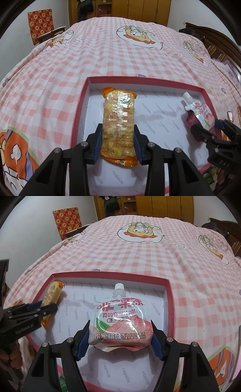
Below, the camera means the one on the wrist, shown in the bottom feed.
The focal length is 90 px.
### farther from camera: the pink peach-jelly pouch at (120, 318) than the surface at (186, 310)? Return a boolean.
false

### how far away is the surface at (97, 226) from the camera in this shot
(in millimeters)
approximately 547 mm

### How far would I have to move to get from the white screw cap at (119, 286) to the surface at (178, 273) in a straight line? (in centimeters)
approximately 16.3 cm

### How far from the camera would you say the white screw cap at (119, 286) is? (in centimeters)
approximately 15.0 cm

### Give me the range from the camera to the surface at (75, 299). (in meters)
approximately 0.171 m

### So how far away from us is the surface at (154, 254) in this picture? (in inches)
approximately 10.6 in

